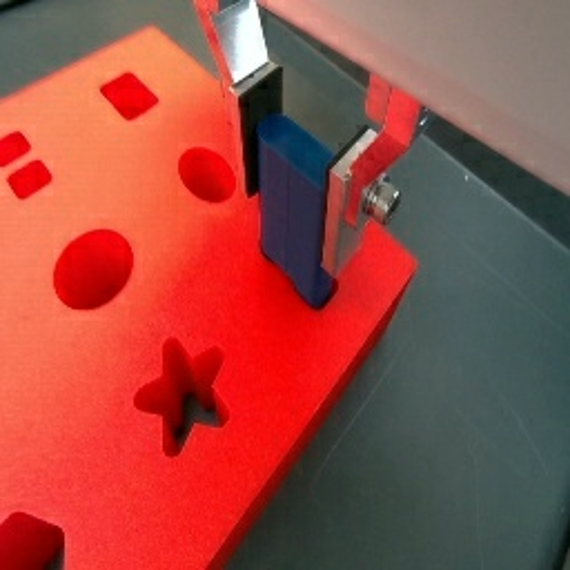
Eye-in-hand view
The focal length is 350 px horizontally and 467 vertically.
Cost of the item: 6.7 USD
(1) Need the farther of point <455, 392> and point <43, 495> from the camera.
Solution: Point <455, 392>
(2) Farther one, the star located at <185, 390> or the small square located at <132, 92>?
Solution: The small square
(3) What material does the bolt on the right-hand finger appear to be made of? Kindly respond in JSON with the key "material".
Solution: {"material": "metal"}
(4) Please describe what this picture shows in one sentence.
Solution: A robotic gripper holds a blue block at an opening in a red board with variously shaped cutouts, which rests on a dark grey surface.
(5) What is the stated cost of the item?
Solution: 6.7 USD
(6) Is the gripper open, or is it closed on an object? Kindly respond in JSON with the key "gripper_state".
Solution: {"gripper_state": "closed on an object"}
